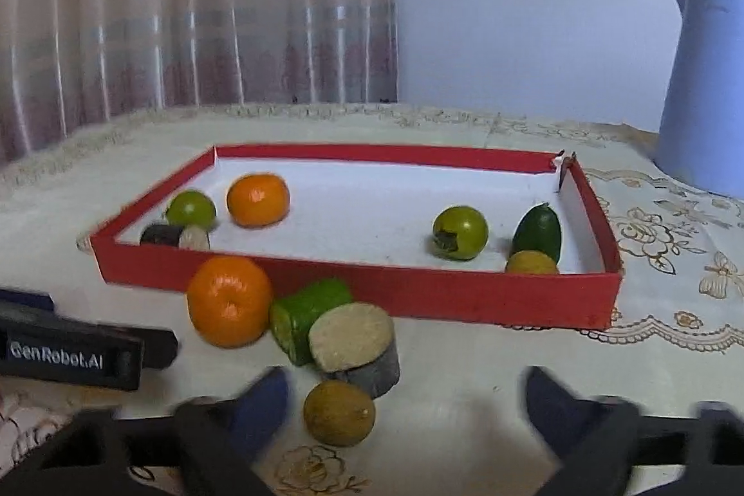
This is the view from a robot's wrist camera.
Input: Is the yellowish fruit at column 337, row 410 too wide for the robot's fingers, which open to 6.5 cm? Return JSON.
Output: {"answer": false}
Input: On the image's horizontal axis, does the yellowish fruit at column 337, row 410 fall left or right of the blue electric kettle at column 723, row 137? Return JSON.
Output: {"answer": "left"}
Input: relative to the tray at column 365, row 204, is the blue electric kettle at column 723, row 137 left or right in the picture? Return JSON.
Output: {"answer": "right"}
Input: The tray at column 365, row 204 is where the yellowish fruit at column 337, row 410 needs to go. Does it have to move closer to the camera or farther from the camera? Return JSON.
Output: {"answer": "farther"}
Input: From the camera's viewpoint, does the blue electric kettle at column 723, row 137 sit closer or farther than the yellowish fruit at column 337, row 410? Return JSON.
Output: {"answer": "farther"}
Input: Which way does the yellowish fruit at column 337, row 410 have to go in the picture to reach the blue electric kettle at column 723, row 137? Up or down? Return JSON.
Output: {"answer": "up"}
